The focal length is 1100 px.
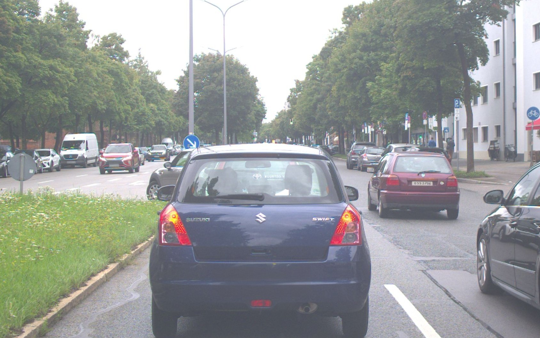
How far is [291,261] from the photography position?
790cm

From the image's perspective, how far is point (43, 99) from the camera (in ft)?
223

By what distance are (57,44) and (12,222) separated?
184 feet

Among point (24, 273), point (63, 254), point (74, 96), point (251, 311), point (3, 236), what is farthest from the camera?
point (74, 96)

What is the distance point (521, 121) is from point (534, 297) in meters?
64.4

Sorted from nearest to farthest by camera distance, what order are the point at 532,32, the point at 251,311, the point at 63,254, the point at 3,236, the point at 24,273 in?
the point at 251,311, the point at 24,273, the point at 63,254, the point at 3,236, the point at 532,32

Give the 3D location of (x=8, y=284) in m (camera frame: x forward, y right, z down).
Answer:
(9.28, -2.21, 0.97)

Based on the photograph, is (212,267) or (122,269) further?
(122,269)

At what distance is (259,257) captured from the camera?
310 inches

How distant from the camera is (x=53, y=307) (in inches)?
355

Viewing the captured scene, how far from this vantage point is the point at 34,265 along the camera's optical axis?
10909 millimetres

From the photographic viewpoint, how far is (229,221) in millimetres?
7946

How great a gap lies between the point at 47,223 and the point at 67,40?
56.8 metres

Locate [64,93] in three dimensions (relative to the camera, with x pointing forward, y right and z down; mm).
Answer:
(69027, -12966, -4739)

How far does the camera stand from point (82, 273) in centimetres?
1071

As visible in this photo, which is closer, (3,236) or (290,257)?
(290,257)

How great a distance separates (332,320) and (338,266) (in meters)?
0.60

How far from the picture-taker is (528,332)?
892 cm

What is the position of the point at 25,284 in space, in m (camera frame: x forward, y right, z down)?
(9.41, -2.09, 0.98)

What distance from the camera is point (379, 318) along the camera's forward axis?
951cm

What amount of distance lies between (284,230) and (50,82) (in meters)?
64.8

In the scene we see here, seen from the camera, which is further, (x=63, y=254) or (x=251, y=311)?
(x=63, y=254)

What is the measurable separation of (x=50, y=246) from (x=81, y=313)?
11.4 feet
